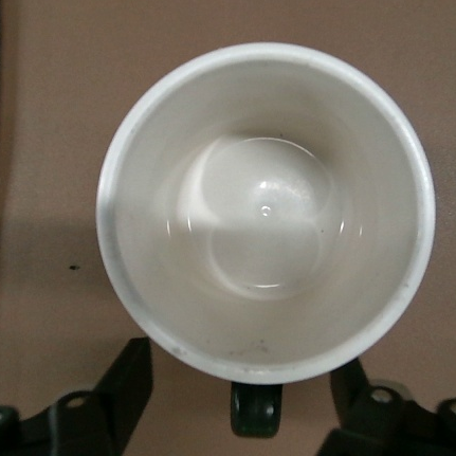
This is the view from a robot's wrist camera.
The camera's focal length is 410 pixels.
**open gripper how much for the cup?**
98 mm

